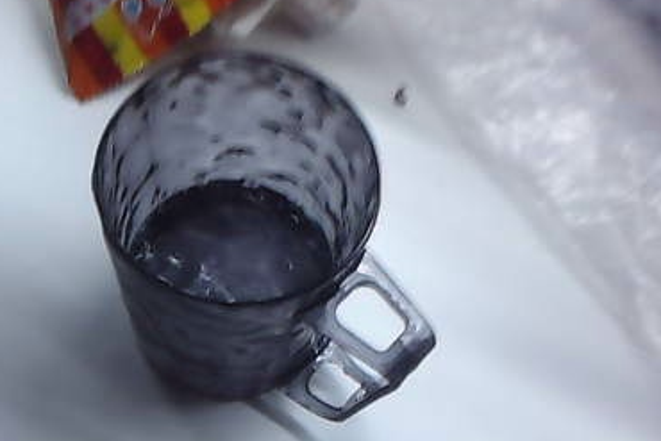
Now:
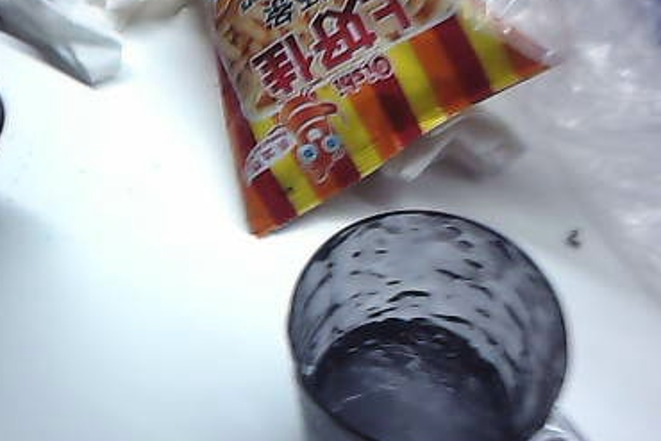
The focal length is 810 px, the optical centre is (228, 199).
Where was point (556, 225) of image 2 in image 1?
[384, 83]
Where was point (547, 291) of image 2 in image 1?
[363, 135]
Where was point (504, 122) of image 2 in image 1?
out of view
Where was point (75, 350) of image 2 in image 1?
out of view
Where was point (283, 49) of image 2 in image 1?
out of view
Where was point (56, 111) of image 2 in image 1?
out of view
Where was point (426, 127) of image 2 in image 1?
out of view
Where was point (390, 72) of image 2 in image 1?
out of view
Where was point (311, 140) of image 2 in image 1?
out of view
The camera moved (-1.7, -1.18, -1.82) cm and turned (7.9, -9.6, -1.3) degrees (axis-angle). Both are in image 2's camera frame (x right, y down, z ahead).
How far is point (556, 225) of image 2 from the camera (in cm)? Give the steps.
Same point in image 1: (384, 83)
Lens distortion: small
Without the rotation = (384, 83) rotated by (-7.9, 9.6, 1.3) degrees = (530, 198)
Disparity in y = 198 - 225 = -27 px
Pixels from centre = 198 - 199 = -1 px
Depth = (focal length * move down - pixels from centre * move ahead) / disparity = (810 * (-1.18) - (-1) * (-1.82)) / (-27) = (-955.8 - 1.82) / (-27) = -957.62 / (-27) = 35.5 cm
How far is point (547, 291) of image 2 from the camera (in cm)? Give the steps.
Same point in image 1: (363, 135)
Lens distortion: small
Without the rotation = (363, 135) rotated by (-7.9, 9.6, 1.3) degrees = (508, 252)
Disparity in x = 508 - 547 = -39 px
Pixels from centre = 508 - 228 = 280 px
Depth = (focal length * move right - pixels from centre * move ahead) / disparity = (810 * (-1.7) - 280 * (-1.82)) / (-39) = (-1377 - (-509.6)) / (-39) = -867.4 / (-39) = 22.2 cm
